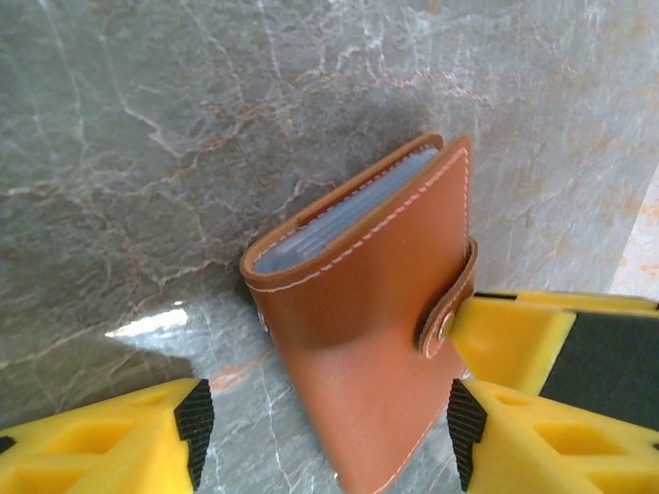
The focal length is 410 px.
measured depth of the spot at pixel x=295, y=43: 84 millimeters
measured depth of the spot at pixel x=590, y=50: 201 millimeters
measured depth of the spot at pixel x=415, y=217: 101 millimeters
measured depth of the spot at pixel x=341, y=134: 101 millimeters
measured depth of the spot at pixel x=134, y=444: 63 millimeters
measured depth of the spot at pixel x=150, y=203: 74 millimeters
